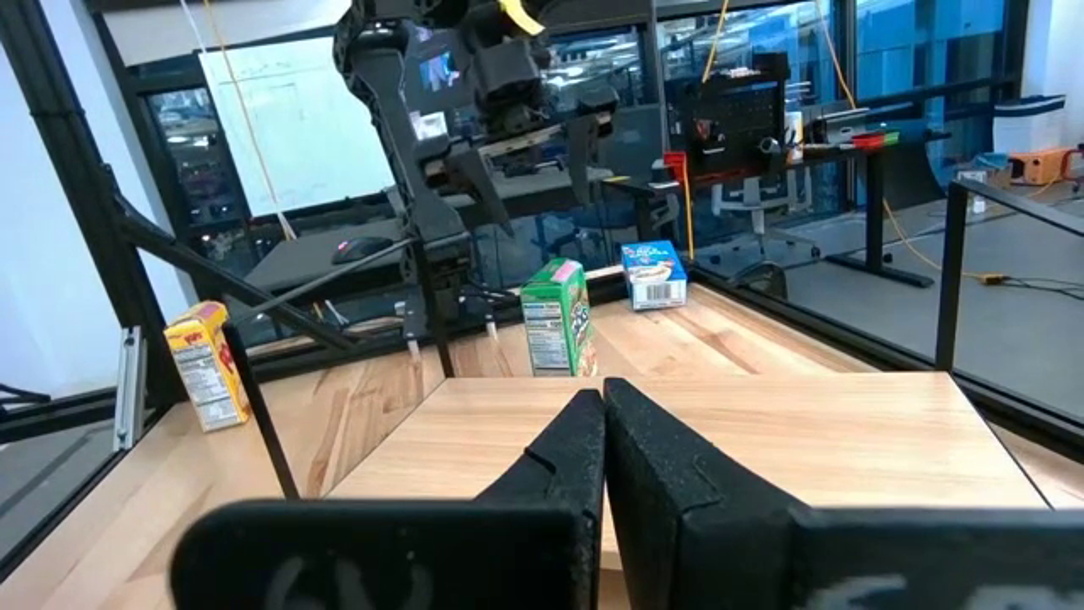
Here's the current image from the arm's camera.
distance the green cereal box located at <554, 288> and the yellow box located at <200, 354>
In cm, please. ~37.3 cm
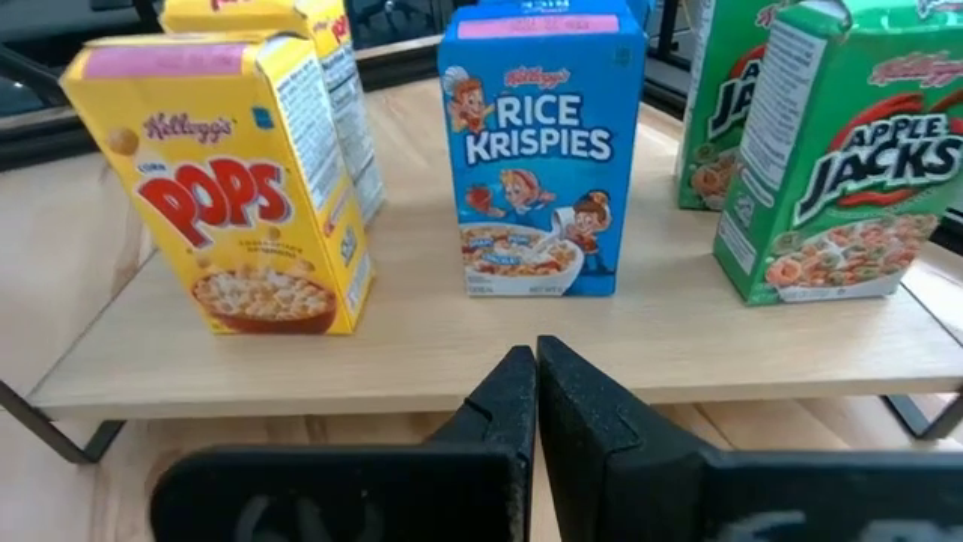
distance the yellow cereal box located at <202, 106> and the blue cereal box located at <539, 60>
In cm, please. ~11.3 cm
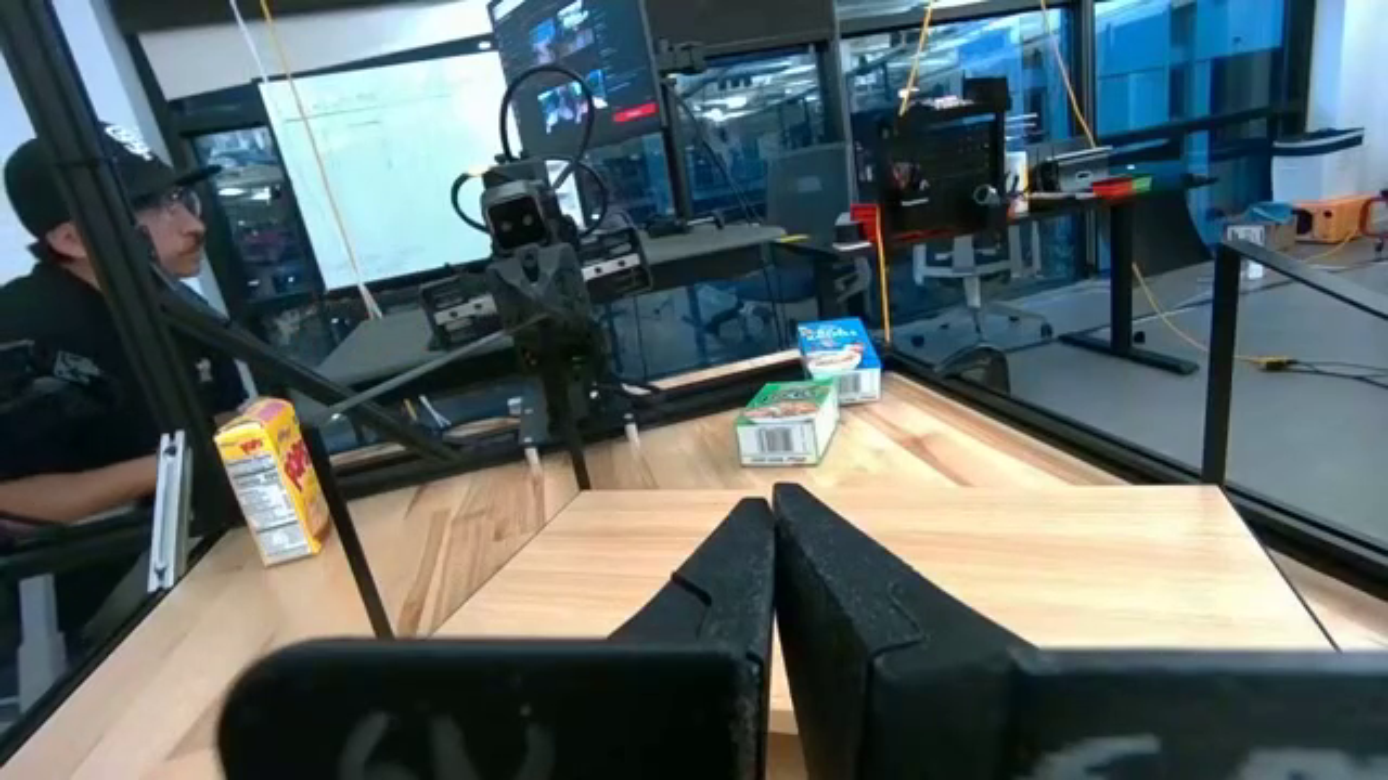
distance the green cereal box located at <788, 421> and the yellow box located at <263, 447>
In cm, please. ~42.6 cm
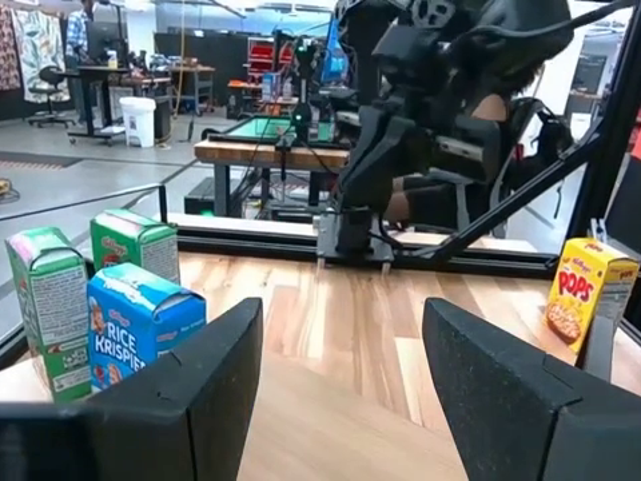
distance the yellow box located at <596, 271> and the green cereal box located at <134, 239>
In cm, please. ~50.3 cm
